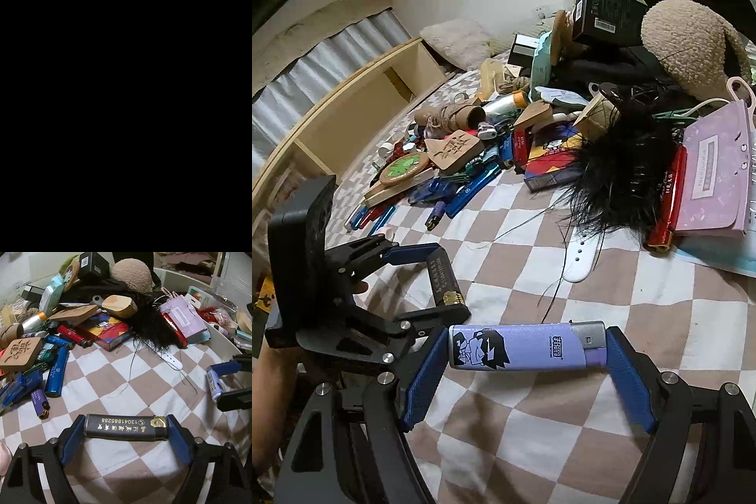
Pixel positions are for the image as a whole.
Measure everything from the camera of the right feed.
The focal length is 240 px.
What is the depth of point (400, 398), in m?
0.063
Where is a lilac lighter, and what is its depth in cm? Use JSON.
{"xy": [521, 346], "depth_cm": 10.8}
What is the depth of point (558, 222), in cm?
18.2
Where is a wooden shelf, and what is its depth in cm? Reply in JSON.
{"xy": [370, 101], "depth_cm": 72.1}
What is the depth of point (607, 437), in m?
0.093
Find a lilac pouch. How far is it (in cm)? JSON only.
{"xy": [715, 182], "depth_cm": 10.1}
